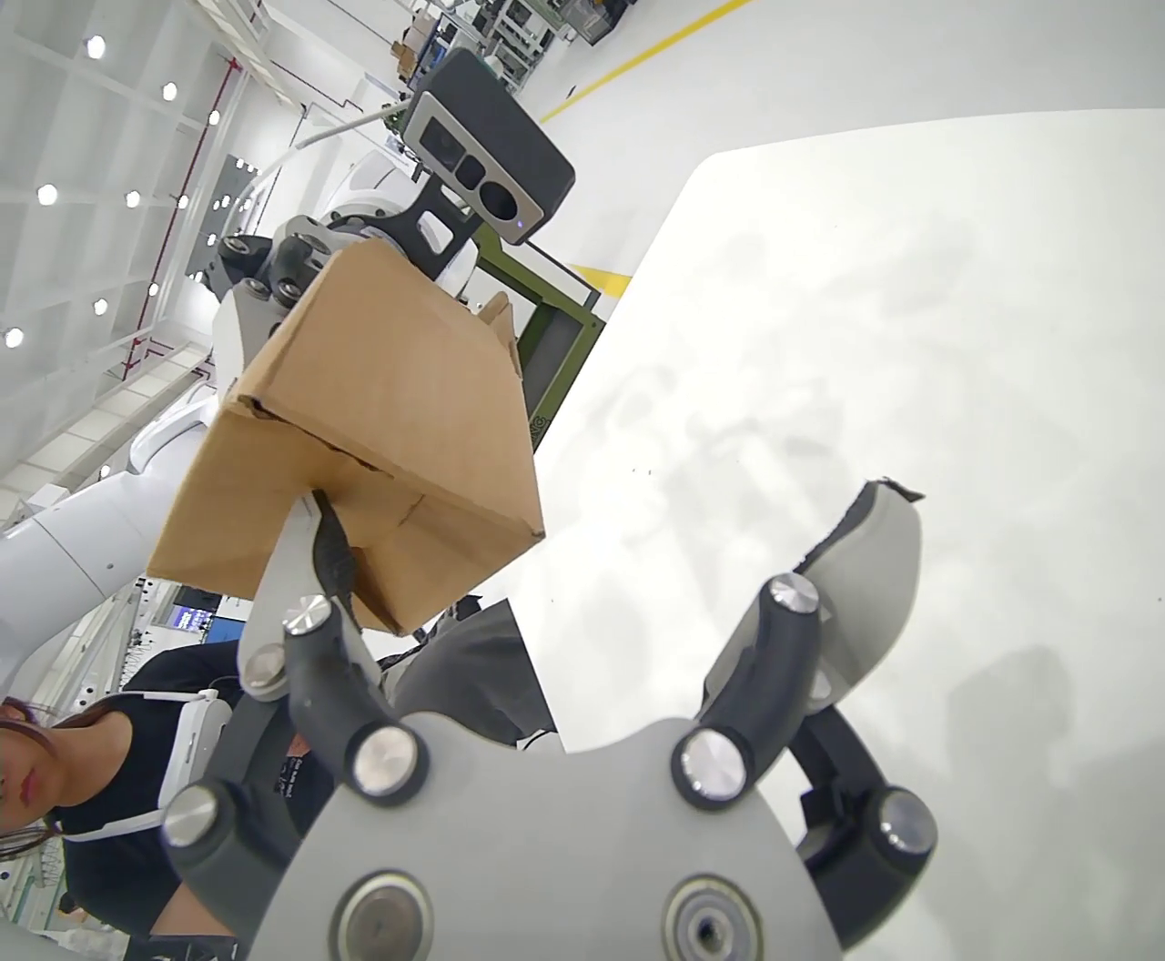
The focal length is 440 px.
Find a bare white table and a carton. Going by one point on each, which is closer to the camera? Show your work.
Bare white table: pixel (912, 319), depth: about 26.7 cm
Carton: pixel (392, 410), depth: about 11.7 cm
Depths: 11.7 < 26.7
Answer: carton
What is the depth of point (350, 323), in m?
0.124
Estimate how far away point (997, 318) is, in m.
0.227
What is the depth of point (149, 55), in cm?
365.9
